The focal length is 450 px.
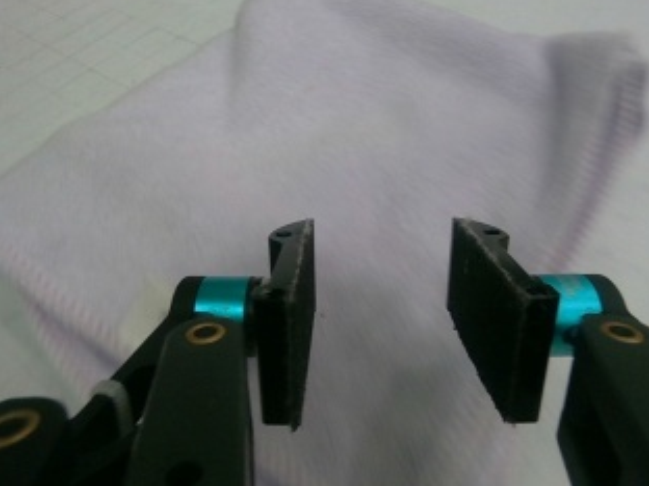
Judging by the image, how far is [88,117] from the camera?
22.0 centimetres

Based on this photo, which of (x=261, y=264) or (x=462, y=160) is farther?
(x=462, y=160)

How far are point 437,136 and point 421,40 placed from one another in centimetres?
7.6

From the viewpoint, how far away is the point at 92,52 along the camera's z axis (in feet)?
0.837

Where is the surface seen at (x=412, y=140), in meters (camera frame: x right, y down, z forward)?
(0.041, -0.047, 0.206)

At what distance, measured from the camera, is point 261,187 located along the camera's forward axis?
0.194m

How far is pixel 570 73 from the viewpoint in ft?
0.751

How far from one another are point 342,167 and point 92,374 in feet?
0.402

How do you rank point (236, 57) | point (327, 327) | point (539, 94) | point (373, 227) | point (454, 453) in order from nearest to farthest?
point (454, 453) → point (327, 327) → point (373, 227) → point (539, 94) → point (236, 57)

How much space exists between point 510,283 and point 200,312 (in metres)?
0.053

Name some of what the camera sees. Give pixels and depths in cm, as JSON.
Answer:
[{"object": "towel", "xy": [333, 148], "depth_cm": 20.5}]

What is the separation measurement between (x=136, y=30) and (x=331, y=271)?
0.661 feet

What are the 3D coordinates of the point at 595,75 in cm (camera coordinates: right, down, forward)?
(14.0, -8.6, 22.7)

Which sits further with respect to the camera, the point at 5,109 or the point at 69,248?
the point at 5,109

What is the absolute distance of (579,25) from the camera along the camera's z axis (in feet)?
0.827

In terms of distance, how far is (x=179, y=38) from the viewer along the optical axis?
26.0cm

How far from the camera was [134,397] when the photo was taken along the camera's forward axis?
67 millimetres

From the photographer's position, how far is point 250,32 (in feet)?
0.854
